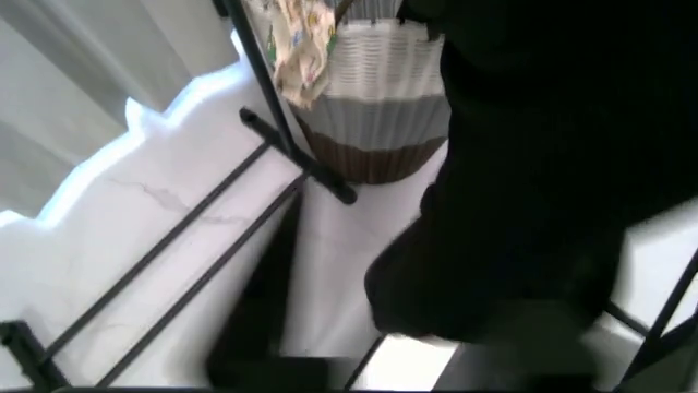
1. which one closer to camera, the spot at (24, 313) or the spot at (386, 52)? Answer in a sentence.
It looks like the spot at (386, 52) is nearer.
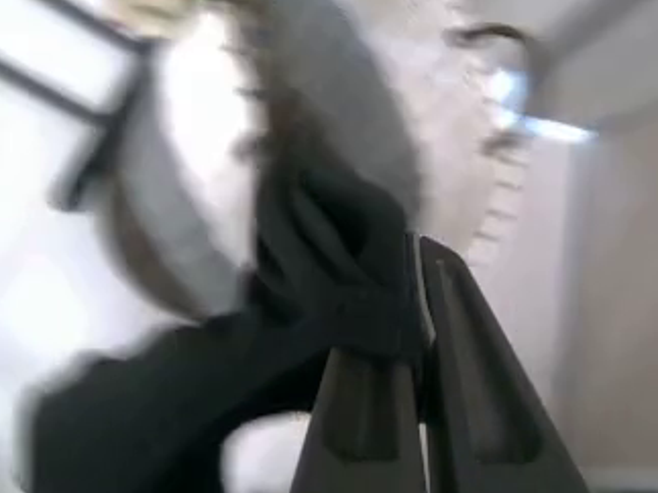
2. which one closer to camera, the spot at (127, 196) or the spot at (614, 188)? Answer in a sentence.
It looks like the spot at (127, 196) is nearer.
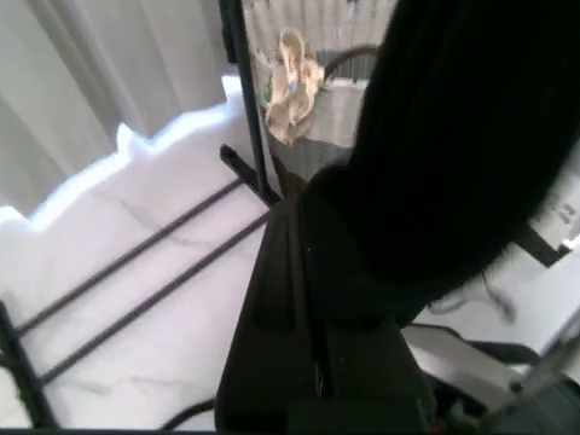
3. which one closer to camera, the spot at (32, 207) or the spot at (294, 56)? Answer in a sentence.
It looks like the spot at (294, 56) is nearer.
